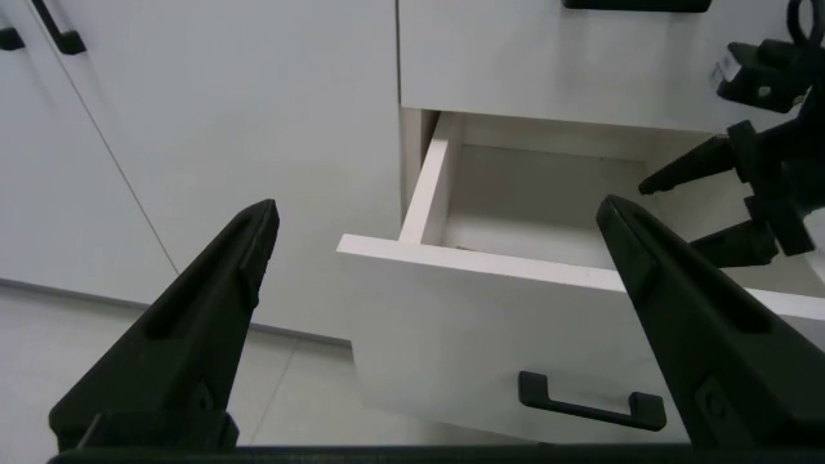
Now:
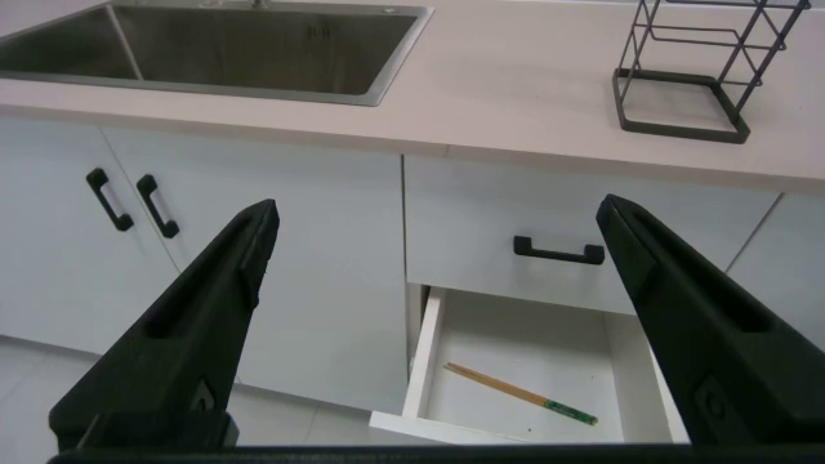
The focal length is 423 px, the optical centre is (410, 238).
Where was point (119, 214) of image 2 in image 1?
[2, 29]
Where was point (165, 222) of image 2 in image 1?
[63, 32]
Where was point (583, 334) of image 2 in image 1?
hidden
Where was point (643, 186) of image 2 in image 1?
out of view
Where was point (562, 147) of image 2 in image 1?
out of view
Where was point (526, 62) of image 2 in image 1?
out of view
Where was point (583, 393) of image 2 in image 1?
hidden
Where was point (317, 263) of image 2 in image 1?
[275, 83]
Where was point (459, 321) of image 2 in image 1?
[471, 204]
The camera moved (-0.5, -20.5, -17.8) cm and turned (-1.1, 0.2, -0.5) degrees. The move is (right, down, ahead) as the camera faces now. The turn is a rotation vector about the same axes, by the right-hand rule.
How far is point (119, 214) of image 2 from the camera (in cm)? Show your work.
Same point in image 1: (2, 29)
Lens distortion: small
With the camera's turn undone = (2, 29) rotated by (1.1, -0.2, 0.5) degrees = (-3, 14)
Disparity in y = 14 − 214 = -200 px
Pixels from centre = 14 − 238 = -224 px
Depth = (focal length × move down − pixels from centre × move ahead) / disparity = (423 × (-20.5) − (-224) × (-17.8)) / (-200) = (-8671.5 − 3987.2) / (-200) = -12658.7 / (-200) = 63.3 cm
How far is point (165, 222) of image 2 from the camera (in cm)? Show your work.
Same point in image 1: (63, 32)
Lens distortion: small
With the camera's turn undone = (63, 32) rotated by (1.1, -0.2, 0.5) degrees = (59, 18)
Disparity in y = 18 − 222 = -204 px
Pixels from centre = 18 − 238 = -220 px
Depth = (focal length × move down − pixels from centre × move ahead) / disparity = (423 × (-20.5) − (-220) × (-17.8)) / (-204) = (-8671.5 − 3916) / (-204) = -12587.5 / (-204) = 61.7 cm
